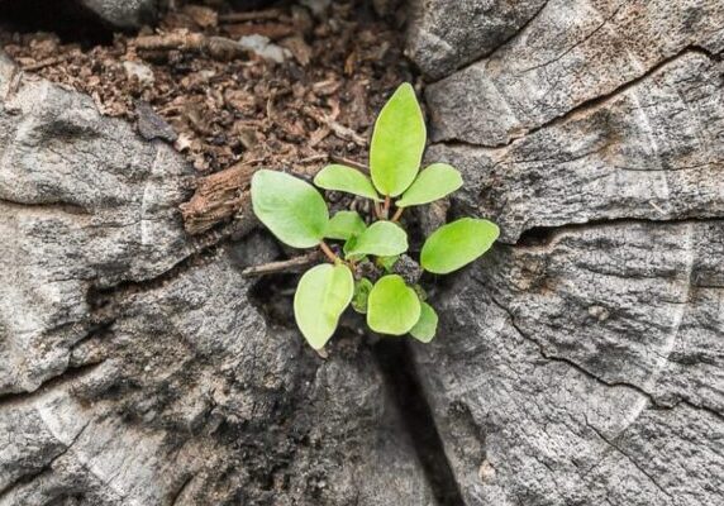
(1) Judging by the image, how wide do you think the green leaf at column 398, row 143 is?
Solution: 1.8 centimetres
(2) Give your best guess for how wide the wood bark fragment at column 193, row 44 is.
Solution: 0.6 centimetres
(3) Tell me how far into the scene the young plant at column 371, row 235 sits, measured from the camera.
Solution: 35.5 centimetres
(4) Could you tell me how long the wood bark fragment at column 193, row 44 is in the real world?
Solution: 4.1 centimetres
